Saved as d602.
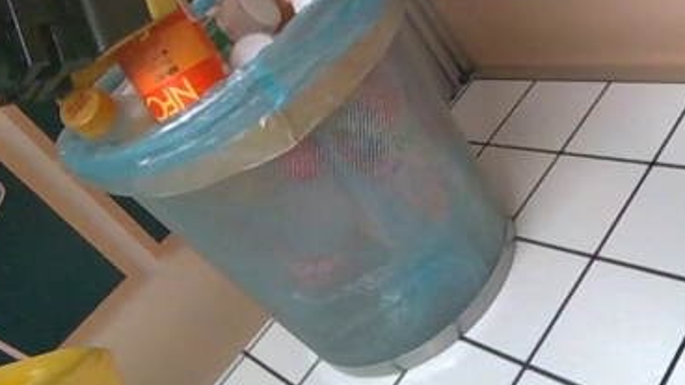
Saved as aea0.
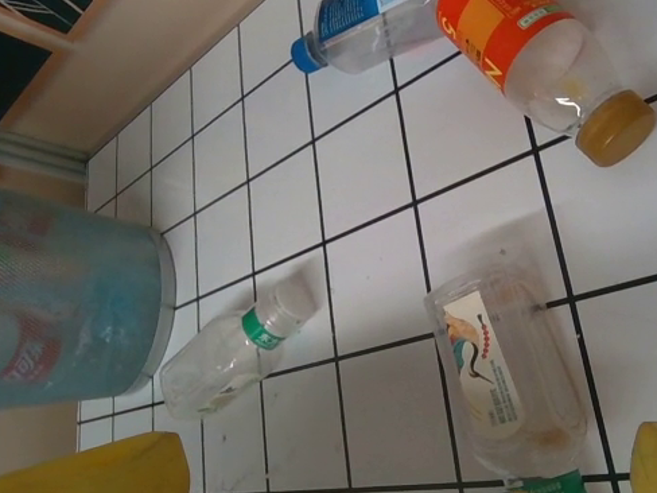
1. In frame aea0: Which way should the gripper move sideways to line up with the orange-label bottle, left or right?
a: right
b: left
a
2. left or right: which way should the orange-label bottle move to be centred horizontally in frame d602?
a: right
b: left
a
